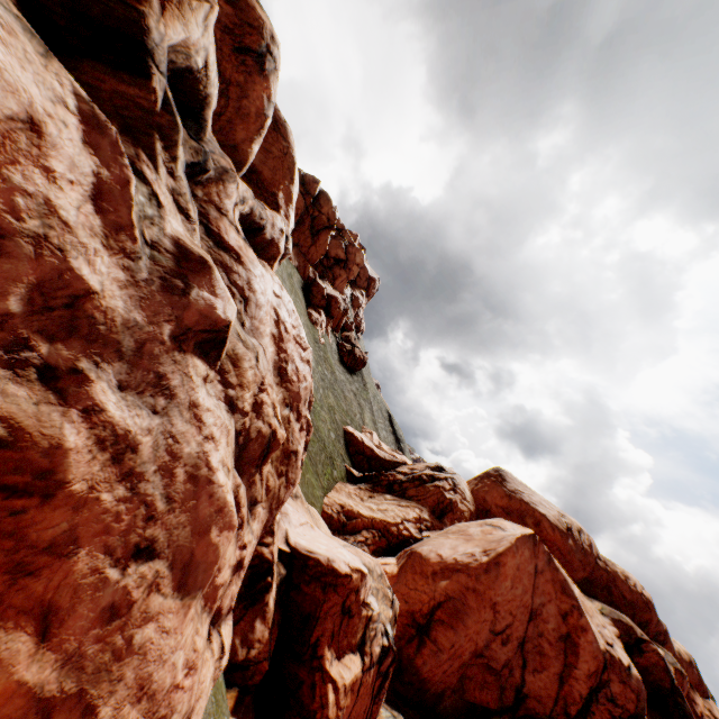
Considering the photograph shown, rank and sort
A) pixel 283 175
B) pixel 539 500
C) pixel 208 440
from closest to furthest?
pixel 208 440, pixel 283 175, pixel 539 500

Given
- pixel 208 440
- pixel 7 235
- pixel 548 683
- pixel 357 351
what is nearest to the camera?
pixel 7 235

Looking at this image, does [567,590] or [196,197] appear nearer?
[196,197]

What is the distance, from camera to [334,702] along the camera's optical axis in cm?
1072

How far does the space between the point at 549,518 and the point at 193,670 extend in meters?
39.1

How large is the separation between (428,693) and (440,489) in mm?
18664

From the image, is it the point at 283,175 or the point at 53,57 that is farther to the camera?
the point at 283,175

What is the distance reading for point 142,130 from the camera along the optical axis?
10.8ft

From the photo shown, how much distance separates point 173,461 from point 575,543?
42.5m

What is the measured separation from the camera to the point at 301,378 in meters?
6.78

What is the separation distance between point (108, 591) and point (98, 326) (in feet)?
7.17

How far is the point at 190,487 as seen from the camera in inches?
144

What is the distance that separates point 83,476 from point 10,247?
5.35ft

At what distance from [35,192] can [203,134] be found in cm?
310

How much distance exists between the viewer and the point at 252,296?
525cm

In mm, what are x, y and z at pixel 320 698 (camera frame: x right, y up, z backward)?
(-1132, -9893, -10500)

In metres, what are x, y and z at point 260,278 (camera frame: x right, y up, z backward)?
(-1.51, 1.24, -5.46)

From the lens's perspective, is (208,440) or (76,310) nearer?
(76,310)

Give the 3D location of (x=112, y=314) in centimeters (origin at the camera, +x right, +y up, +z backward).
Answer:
(-197, 36, -287)

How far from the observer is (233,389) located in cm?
449

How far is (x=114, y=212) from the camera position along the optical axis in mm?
2822

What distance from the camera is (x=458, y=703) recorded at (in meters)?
20.5

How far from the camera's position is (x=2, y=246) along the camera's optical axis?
2.20 metres
